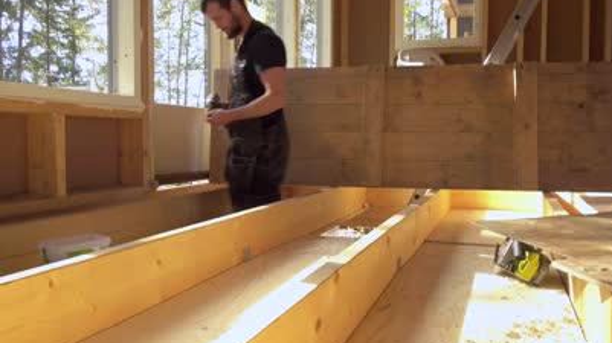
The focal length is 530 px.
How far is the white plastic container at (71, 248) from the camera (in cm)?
166.6
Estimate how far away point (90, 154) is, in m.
2.537
